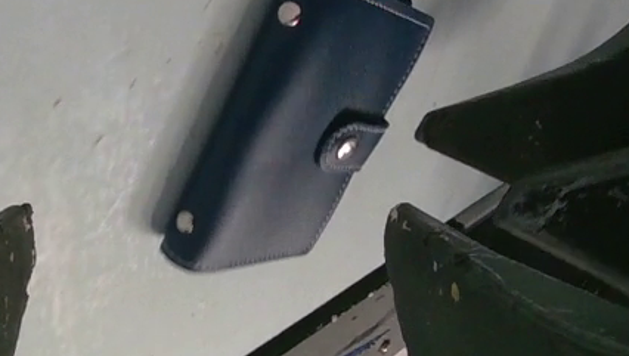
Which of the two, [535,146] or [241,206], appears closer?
[241,206]

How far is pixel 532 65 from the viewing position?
14.95 inches

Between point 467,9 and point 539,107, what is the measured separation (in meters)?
0.051

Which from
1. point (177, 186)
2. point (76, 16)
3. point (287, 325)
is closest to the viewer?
point (76, 16)

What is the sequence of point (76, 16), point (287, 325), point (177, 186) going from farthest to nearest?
point (287, 325)
point (177, 186)
point (76, 16)

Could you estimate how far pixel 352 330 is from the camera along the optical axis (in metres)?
0.411

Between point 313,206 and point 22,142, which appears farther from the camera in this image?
point 313,206

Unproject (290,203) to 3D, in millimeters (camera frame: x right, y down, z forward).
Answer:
(-9, 9, 227)

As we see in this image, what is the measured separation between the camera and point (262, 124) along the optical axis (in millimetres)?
194

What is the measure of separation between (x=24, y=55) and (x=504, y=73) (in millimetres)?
275

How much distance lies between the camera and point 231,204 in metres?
0.203

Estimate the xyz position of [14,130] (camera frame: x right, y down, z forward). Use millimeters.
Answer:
(-72, -11, 144)

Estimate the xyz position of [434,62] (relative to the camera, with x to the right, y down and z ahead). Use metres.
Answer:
(0.051, -0.051, 0.287)

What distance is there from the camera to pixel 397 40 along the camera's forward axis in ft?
0.711

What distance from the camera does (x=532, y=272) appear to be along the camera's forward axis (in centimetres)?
10.4

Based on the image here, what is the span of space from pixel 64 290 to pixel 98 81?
7.4cm

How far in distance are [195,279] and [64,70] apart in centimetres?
12.2

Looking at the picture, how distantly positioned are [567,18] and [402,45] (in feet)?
0.644

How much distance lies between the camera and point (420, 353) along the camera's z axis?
13.0cm

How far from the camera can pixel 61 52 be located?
141 millimetres

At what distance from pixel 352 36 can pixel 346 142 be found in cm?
4.3

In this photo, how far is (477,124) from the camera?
10.49 inches

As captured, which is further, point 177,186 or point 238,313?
point 238,313
